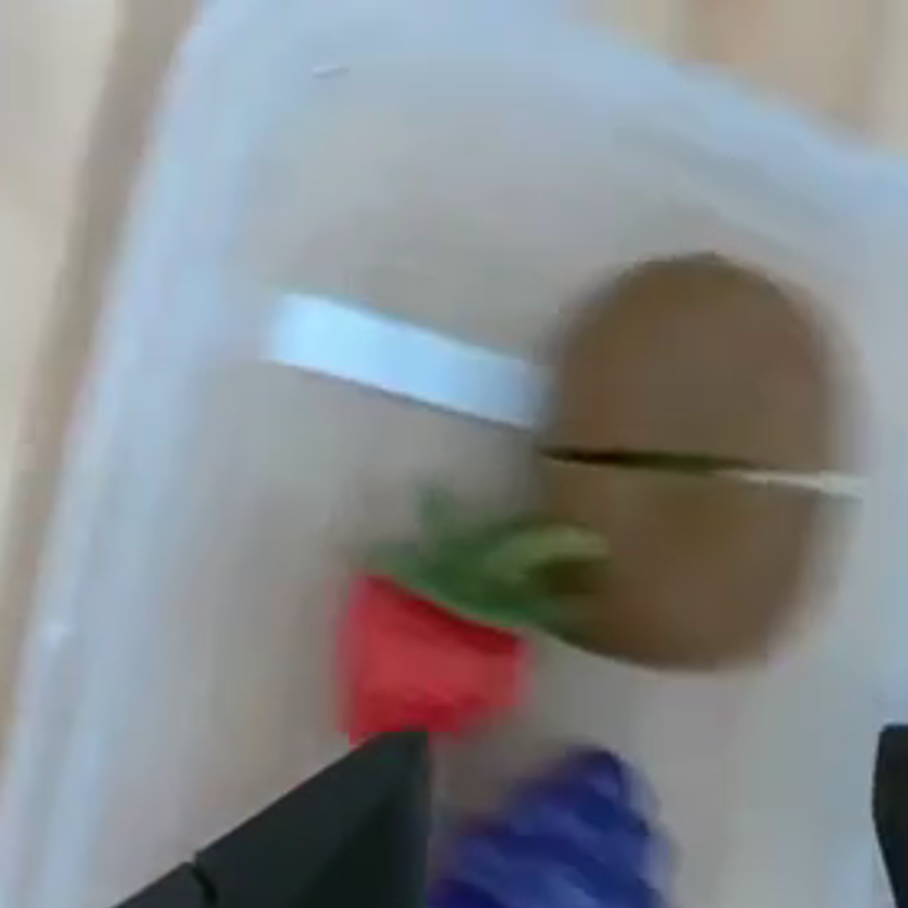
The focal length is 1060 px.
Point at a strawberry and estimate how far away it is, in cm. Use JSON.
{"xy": [452, 599], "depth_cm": 16.0}
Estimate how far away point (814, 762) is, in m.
0.216
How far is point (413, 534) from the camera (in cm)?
18.5
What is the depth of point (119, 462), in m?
0.169
